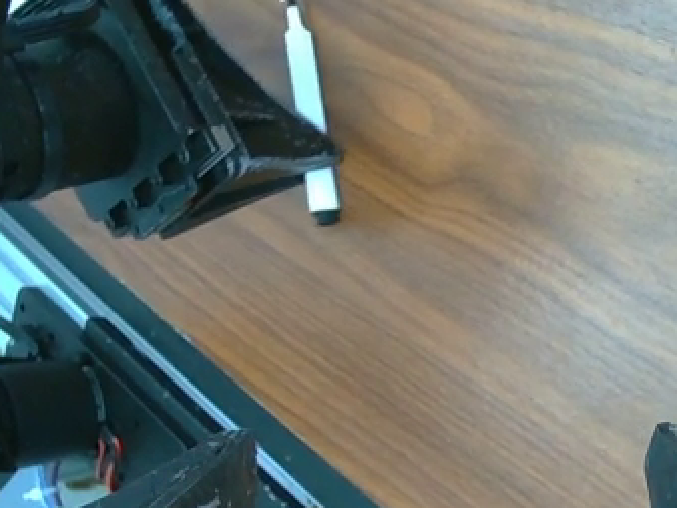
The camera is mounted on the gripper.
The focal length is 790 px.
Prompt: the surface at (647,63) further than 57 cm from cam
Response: No

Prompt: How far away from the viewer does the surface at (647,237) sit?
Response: Approx. 0.284 m

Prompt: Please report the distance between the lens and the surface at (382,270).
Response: Approx. 0.370 m

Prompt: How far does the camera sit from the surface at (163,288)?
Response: Approx. 0.485 m

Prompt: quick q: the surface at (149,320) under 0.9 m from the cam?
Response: Yes

